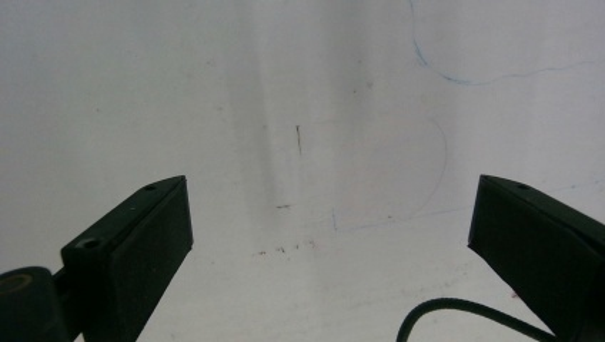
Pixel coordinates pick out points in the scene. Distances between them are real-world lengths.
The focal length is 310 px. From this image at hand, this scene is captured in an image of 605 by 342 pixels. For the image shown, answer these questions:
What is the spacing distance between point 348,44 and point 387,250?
0.390ft

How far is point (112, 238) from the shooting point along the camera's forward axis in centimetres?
6.0

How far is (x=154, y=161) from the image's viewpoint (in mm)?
160

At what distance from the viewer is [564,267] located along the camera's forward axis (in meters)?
0.065

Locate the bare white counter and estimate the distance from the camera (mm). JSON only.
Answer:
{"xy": [298, 107], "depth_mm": 158}

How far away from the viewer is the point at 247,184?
168mm

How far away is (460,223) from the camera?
186mm

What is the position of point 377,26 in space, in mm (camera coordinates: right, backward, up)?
(36, -149, 70)

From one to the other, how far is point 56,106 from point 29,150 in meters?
0.028

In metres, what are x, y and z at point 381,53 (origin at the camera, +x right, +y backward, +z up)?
(0.039, -0.153, 0.058)

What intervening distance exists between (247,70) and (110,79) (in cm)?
6.5

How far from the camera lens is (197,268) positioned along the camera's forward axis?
18.1 centimetres

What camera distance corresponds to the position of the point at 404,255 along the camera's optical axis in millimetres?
189

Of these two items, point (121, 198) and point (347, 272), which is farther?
point (347, 272)

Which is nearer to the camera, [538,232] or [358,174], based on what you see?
[538,232]

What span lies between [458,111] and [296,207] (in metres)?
0.102

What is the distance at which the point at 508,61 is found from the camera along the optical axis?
0.159m

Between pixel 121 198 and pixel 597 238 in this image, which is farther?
pixel 121 198
